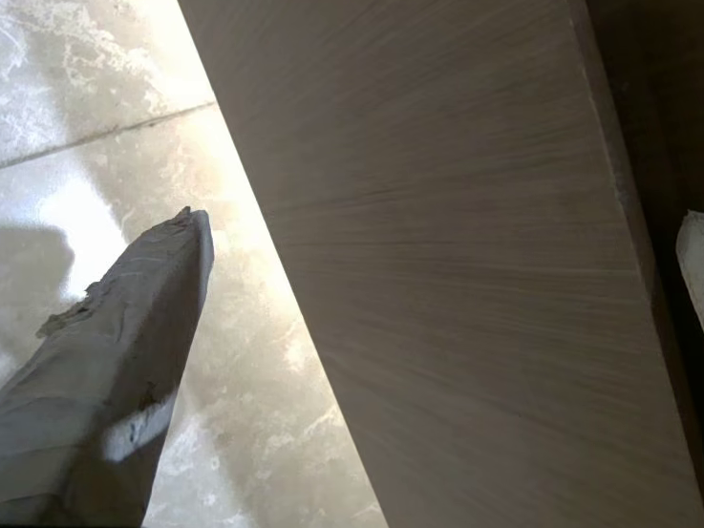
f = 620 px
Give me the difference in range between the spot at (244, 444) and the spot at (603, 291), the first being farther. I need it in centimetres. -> Roughly 45.7 centimeters.
